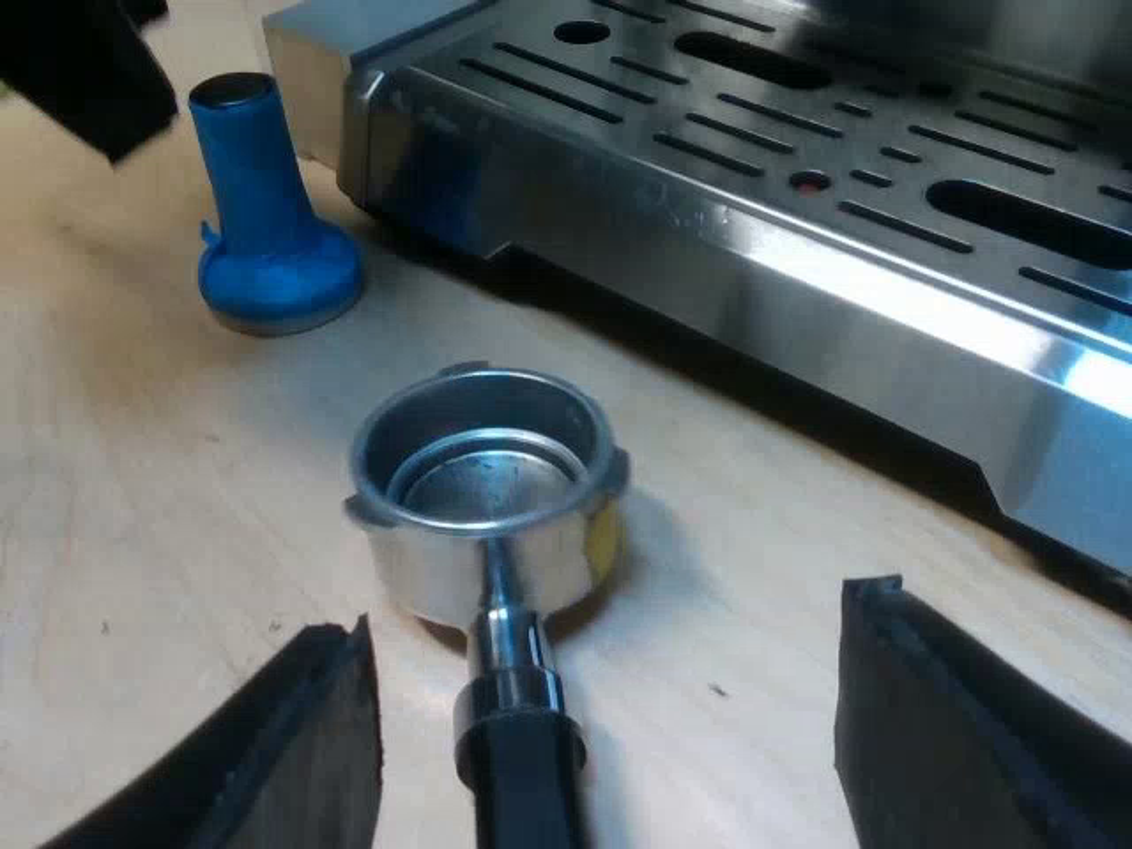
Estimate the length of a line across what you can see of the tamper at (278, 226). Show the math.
Physical size ≈ 7.6 cm
Edges: (271, 76), (284, 334)
Size in pixels = √((284 - 271)² + (334 - 76)²) = 258 px
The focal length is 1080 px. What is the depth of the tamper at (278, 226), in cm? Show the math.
Depth = focal length · physical size / size in pixels = 1080 · 7.6 / 258 = 31.8 cm
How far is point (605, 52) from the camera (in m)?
0.350
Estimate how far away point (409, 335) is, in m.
0.340
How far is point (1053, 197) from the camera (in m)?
0.278
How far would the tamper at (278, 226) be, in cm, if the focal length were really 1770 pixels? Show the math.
Depth = focal length · physical size / size in pixels = 1770 · 7.6 / 258 = 52.1 cm
